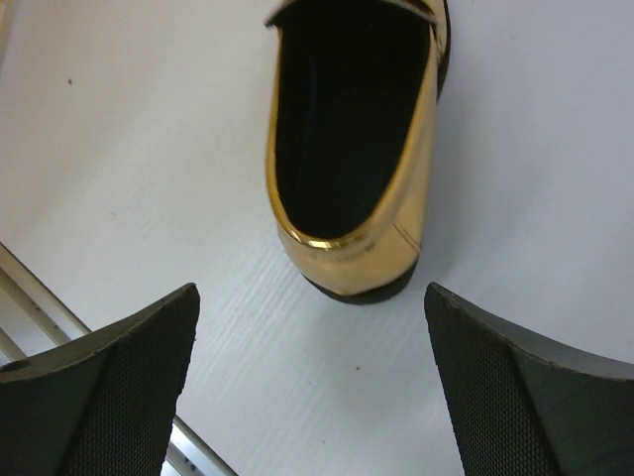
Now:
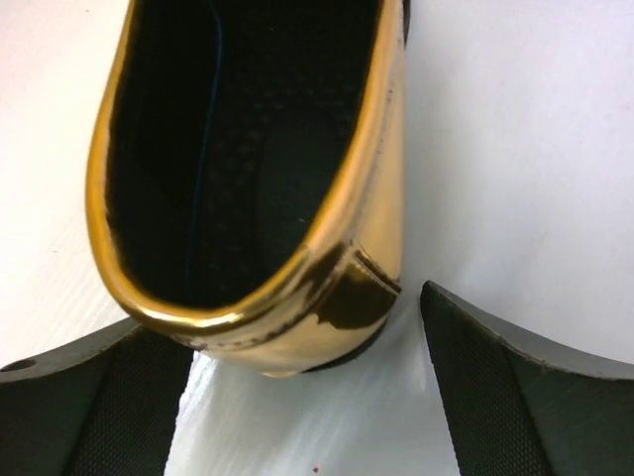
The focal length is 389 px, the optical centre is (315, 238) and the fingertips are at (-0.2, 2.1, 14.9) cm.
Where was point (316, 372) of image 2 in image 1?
[362, 307]
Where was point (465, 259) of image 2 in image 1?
[464, 250]
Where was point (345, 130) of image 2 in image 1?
[393, 152]
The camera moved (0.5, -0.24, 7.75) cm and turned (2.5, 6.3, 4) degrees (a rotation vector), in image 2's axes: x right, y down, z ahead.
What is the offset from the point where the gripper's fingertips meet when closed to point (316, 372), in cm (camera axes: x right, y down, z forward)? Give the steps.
Same point in image 1: (362, 307)
Lens distortion: small
Corrected for the turn = (362, 307) rotated by (-2.5, -6.3, -4) degrees = (325, 322)
Parallax in y = 322 - 372 = -50 px
Pixels from centre = 322 - 238 = 84 px
Depth = (focal length * move down - pixels from centre * move ahead) / parallax = (389 * (-0.24) - 84 * 7.75) / (-50) = (-93.36 - 651) / (-50) = -744.36 / (-50) = 14.9 cm
Right of the camera = (x - centre x) * depth / focal length = (316 - 315) * 14.9 / 389 = 0.0 cm
Down from the camera = (y - centre y) * depth / focal length = (372 - 238) * 14.9 / 389 = 5.1 cm
From the fingertips = (right, down, depth) - fingertips = (0.0, 5.1, 14.9) - (-0.2, 2.1, 14.9) = (0.2, 3.0, 0.0) cm
Would closing now pinch that exact spot? no
